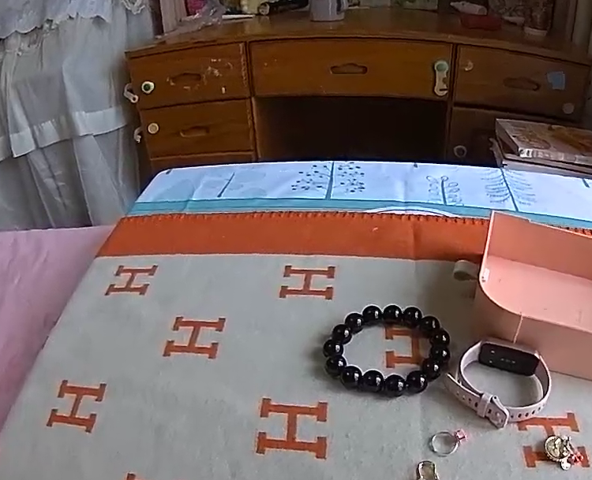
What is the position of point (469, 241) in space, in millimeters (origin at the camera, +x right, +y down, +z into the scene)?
(166, -3, 450)

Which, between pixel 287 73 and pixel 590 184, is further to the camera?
pixel 287 73

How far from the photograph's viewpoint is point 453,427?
28.3 centimetres

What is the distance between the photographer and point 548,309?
1.189 feet

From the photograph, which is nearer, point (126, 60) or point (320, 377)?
point (320, 377)

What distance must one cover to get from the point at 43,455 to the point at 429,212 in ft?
1.398

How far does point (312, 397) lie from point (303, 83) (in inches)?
39.96

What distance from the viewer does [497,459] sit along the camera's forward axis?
10.16 inches

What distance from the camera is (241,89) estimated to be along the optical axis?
4.034 feet

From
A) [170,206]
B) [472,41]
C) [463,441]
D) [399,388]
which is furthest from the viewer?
[472,41]

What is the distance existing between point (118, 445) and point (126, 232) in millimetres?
282

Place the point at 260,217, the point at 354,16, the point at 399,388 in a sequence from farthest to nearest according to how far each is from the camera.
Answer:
the point at 354,16
the point at 260,217
the point at 399,388

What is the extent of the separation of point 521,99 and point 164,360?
1.068m

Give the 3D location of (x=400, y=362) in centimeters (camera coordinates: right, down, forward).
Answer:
(7.5, 8.7, 33.4)

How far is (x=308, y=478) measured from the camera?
0.872ft

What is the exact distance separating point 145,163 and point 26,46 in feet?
1.843

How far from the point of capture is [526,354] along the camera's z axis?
11.97 inches

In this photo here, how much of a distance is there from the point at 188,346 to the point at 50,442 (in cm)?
13.3

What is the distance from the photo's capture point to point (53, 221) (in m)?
1.415

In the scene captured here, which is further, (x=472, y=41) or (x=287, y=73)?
(x=287, y=73)

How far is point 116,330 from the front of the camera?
0.398 m

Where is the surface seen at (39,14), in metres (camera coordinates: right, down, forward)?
(-0.759, -0.712, 1.183)

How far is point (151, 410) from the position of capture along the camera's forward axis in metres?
0.323
